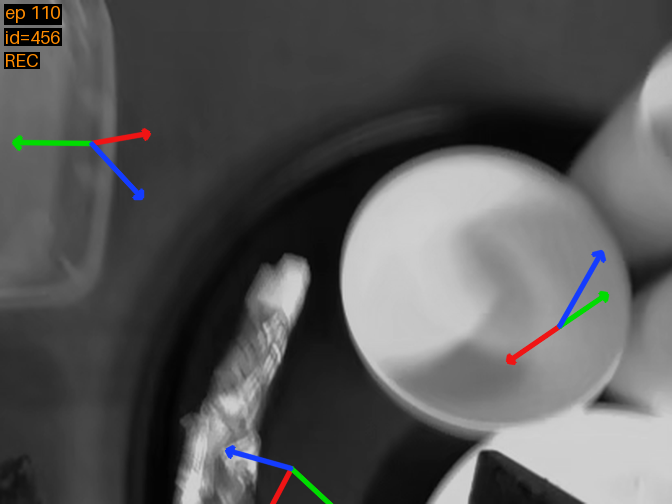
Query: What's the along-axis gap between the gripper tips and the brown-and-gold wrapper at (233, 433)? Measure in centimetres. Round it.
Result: About 11 centimeters along the axis.
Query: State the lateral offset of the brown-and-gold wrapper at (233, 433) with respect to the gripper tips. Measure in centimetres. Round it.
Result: 1 centimeter left, roughly.
